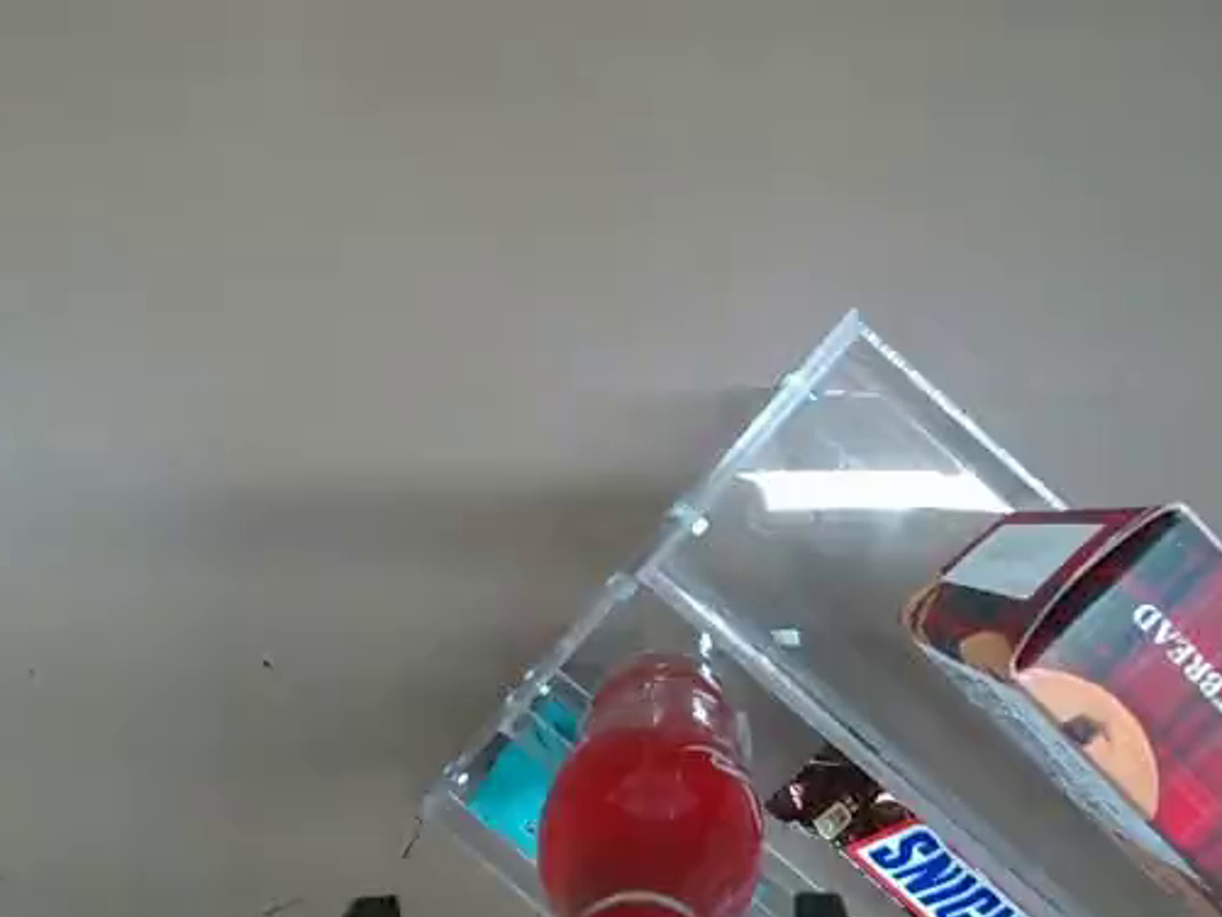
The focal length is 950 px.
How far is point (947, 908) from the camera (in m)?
0.31
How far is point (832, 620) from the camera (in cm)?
36.4
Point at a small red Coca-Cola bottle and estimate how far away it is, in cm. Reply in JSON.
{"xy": [650, 823], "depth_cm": 18.9}
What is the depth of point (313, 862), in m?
0.41
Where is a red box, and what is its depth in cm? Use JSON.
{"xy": [1118, 627], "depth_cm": 16.3}
